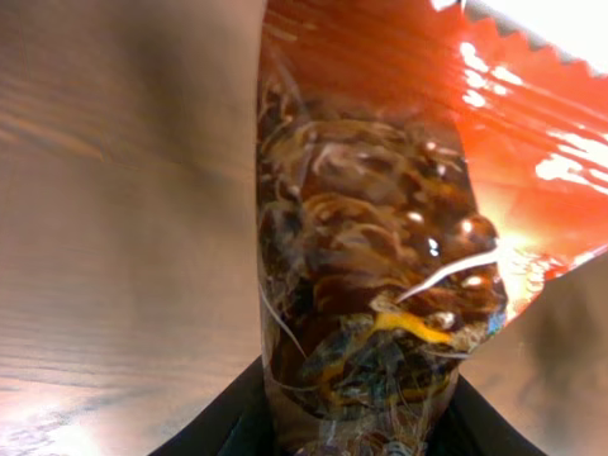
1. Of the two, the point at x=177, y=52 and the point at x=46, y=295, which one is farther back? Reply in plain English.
From the camera's viewpoint, the farther of the point at x=177, y=52 and the point at x=46, y=295 is the point at x=177, y=52.
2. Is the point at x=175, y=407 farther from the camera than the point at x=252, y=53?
no
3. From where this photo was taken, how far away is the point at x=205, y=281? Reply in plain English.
The z-distance from the camera to the point at x=205, y=281 is 38.8 centimeters.
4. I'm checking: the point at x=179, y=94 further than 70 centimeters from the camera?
no
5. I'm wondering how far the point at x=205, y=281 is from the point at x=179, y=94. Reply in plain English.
The vector from the point at x=179, y=94 to the point at x=205, y=281 has a length of 17.8 centimeters.
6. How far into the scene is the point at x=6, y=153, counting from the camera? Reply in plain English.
The camera's distance to the point at x=6, y=153 comes out to 34.0 centimeters.
